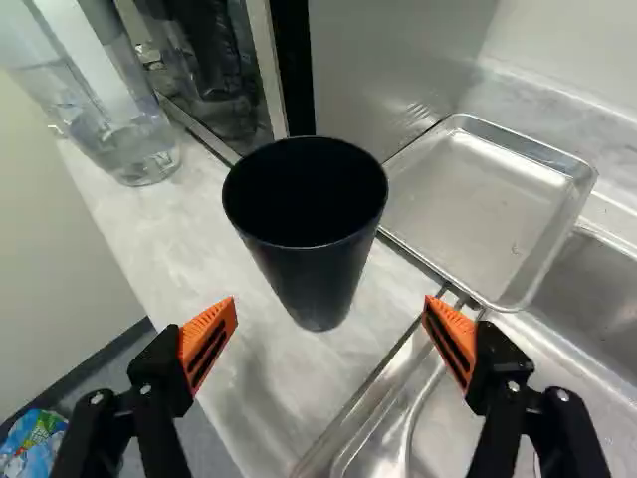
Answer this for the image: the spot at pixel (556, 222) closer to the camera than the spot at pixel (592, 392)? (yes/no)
Yes
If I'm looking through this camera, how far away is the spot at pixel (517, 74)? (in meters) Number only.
0.369
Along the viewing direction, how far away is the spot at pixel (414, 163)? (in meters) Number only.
0.388
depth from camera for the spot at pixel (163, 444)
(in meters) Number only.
0.084
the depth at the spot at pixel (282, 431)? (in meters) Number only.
0.200
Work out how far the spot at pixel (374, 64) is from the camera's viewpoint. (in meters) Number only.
0.214
